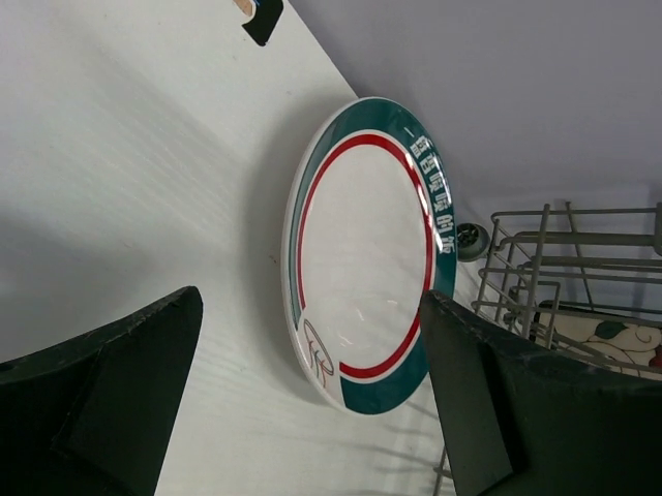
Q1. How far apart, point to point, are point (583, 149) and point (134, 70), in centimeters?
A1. About 26.3 centimeters apart.

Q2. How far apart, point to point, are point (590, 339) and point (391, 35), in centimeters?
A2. About 37.9 centimeters apart.

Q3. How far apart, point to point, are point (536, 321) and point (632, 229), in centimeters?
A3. About 15.6 centimeters apart.

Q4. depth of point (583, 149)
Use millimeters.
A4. Estimated at 260 millimeters.

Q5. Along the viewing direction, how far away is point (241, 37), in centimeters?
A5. Estimated at 19.2 centimeters.

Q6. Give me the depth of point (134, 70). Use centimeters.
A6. Approximately 15.4 centimeters.

